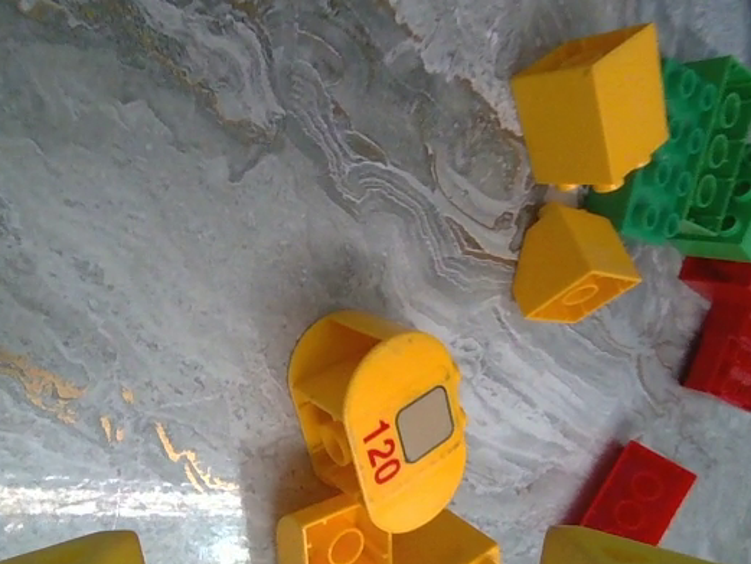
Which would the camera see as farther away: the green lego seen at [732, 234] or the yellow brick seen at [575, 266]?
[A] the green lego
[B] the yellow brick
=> A
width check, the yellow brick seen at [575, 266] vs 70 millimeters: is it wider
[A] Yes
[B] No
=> B
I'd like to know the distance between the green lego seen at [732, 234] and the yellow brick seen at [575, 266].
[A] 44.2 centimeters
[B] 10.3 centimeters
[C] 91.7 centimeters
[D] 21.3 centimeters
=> B
